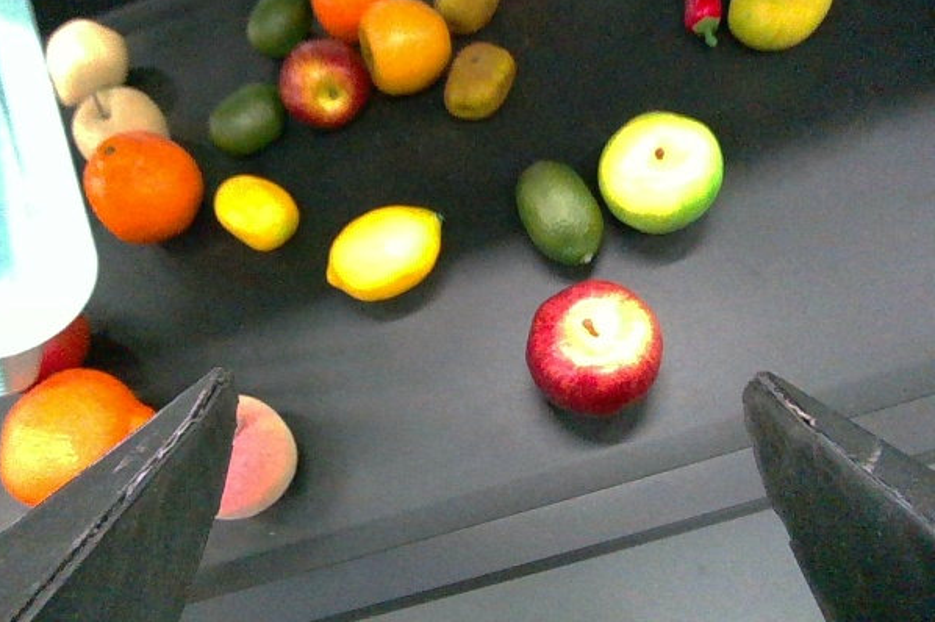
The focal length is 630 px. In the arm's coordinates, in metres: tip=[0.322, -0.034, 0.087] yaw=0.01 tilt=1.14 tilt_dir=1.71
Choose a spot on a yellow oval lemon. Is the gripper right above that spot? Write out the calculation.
Yellow oval lemon: at (386, 253)
Going straight down, the gripper lands at: (589, 597)
Gap right in the picture ≈ -0.114 m
Gap up in the picture ≈ 0.213 m
Picture right, in the arm's axes = (cos(yaw), sin(yaw)) = (cos(0.01), sin(0.01)) = (1.000, 0.010)
Picture up, in the arm's axes = (-sin(yaw), cos(yaw)) = (-0.010, 1.000)
Move = gap right × picture right + gap up × picture up = -0.114 × (1.000, 0.010) + 0.213 × (-0.010, 1.000) = (-0.116, 0.212) m
Target = tip + move = (0.322, -0.034) + (-0.116, 0.212) = (0.206, 0.178) m
Length of the move = √((-0.116)² + 0.212²) = 0.242 m
Lined up (within 0.02 m)? 0.242 ≥ 0.02, so no
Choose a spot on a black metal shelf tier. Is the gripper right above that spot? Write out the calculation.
Black metal shelf tier: at (824, 247)
Going straight down, the gripper lands at: (589, 597)
Gap right in the picture ≈ 0.187 m
Gap up in the picture ≈ 0.212 m
Picture right, in the arm's axes = (cos(yaw), sin(yaw)) = (cos(0.01), sin(0.01)) = (1.000, 0.010)
Picture up, in the arm's axes = (-sin(yaw), cos(yaw)) = (-0.010, 1.000)
Move = gap right × picture right + gap up × picture up = 0.187 × (1.000, 0.010) + 0.212 × (-0.010, 1.000) = (0.185, 0.214) m
Target = tip + move = (0.322, -0.034) + (0.185, 0.214) = (0.507, 0.180) m
Length of the move = √(0.185² + 0.214²) = 0.283 m
Lined up (within 0.02 m)? 0.283 ≥ 0.02, so no
